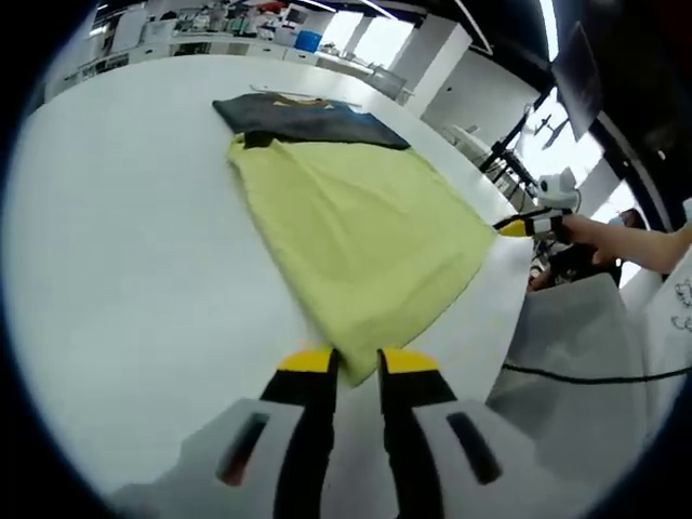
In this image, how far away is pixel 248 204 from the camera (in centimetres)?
16.4

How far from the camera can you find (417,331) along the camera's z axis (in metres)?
0.163

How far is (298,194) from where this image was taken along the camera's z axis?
19.3 cm

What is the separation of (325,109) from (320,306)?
37.7cm

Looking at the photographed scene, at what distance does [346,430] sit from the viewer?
0.098 metres

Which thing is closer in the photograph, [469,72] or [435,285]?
[435,285]

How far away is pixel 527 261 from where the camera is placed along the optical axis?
405 mm

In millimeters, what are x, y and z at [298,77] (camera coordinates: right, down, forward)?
(-170, -536, 525)

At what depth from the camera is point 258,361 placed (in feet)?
0.341

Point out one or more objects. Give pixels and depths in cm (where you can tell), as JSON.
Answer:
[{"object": "white table", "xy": [119, 215]}, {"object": "yellow garment", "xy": [357, 234], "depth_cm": 19.6}]

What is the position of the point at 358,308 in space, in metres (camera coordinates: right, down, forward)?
(0.002, 0.037, 0.151)

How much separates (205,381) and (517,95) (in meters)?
5.513

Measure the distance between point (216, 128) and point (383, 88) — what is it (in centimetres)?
294.5

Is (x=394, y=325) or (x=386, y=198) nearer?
(x=394, y=325)

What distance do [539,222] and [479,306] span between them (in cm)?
22.4

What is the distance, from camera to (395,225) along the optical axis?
0.230m

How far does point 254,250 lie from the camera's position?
144 millimetres

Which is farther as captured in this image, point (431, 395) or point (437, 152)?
point (437, 152)
